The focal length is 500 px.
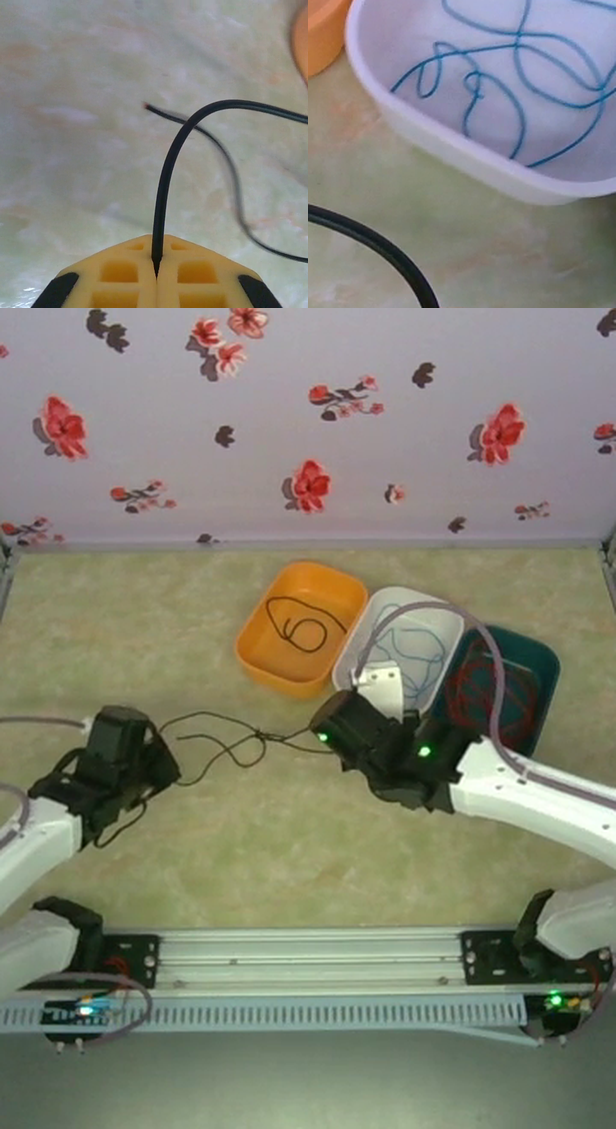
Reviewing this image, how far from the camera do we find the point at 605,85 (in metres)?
0.308

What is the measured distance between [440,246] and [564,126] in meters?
0.101

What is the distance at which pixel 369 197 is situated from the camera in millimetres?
271

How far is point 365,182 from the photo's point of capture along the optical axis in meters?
0.273

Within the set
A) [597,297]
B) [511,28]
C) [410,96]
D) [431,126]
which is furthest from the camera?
[511,28]

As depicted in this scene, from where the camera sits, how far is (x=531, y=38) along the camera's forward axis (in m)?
0.315

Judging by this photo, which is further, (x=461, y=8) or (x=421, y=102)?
(x=461, y=8)

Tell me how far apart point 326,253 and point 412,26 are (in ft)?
0.465

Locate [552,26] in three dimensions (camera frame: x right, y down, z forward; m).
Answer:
(0.058, -0.082, 0.321)

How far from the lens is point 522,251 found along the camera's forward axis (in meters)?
0.270

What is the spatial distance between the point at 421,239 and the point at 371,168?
0.049 m

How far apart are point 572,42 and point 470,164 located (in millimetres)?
126

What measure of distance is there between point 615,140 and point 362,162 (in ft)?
0.469

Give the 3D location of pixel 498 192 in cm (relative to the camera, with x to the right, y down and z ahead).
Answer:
(2.0, 2.1, 28.0)

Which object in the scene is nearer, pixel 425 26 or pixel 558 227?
pixel 558 227

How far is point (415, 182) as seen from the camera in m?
0.277

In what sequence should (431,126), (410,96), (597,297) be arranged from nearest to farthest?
(431,126) → (597,297) → (410,96)

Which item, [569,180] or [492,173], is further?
[569,180]

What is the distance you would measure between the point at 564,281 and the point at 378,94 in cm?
13.8

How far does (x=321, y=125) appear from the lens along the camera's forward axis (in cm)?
28.3

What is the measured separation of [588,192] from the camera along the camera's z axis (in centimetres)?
21.6

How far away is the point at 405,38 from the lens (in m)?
0.292

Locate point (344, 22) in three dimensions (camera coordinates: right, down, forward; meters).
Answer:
(-0.062, -0.069, 0.255)
